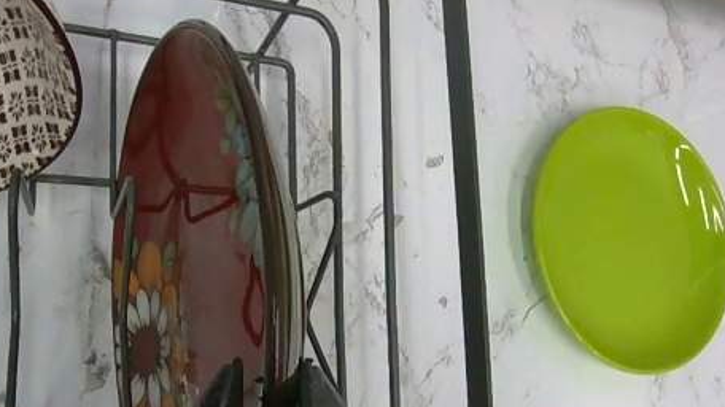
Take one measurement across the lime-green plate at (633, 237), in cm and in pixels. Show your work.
Physical size ≈ 15.0 cm
Opposite edges: (591, 112), (675, 366)
Apparent size = √((675 - 591)² + (366 - 112)²) = 268 px
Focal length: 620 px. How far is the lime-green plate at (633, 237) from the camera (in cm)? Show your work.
Distance from the camera = focal length × physical size / apparent size = 620 × 15.0 / 268 = 34.7 cm
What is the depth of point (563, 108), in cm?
35.8
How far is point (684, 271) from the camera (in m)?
0.365
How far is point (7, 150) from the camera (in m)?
0.210
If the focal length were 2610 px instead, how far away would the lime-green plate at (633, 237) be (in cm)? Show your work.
Distance from the camera = focal length × physical size / apparent size = 2610 × 15.0 / 268 = 146.1 cm
